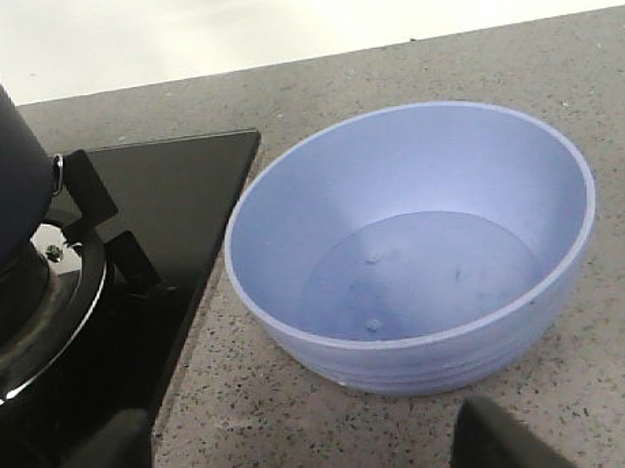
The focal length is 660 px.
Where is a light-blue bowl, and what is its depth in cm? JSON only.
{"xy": [406, 248], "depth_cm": 33.5}
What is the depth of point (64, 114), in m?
0.582
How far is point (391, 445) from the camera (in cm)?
27.5
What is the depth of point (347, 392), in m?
0.300
